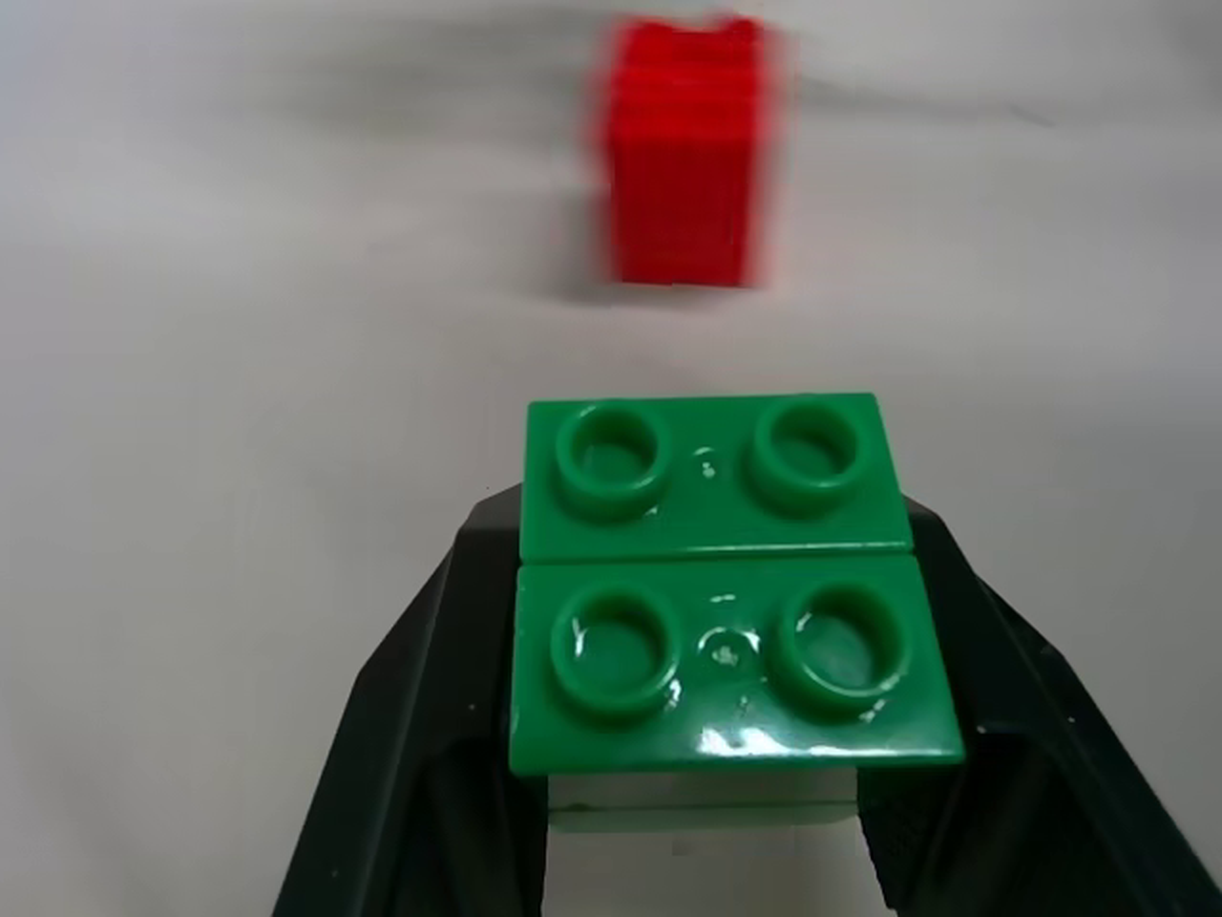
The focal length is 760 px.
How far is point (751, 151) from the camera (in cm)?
12.4
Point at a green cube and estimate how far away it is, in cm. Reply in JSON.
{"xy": [663, 478], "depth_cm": 6.9}
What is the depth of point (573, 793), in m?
0.06
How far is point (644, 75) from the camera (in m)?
0.13
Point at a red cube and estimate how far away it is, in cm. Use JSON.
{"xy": [684, 109], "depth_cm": 12.5}
